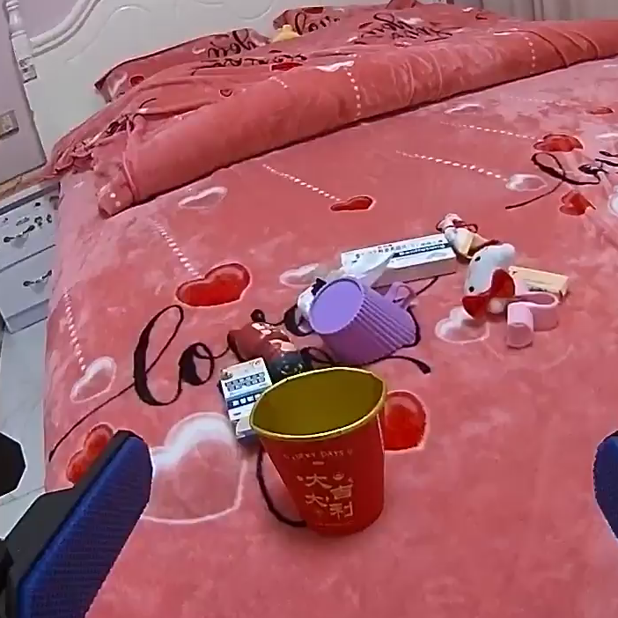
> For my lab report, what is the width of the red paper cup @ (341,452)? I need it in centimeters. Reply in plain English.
6 centimetres wide.
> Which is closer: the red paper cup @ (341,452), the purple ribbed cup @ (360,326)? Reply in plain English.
The red paper cup is closest.
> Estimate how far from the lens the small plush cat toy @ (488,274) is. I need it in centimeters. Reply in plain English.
Approximately 45 centimetres.
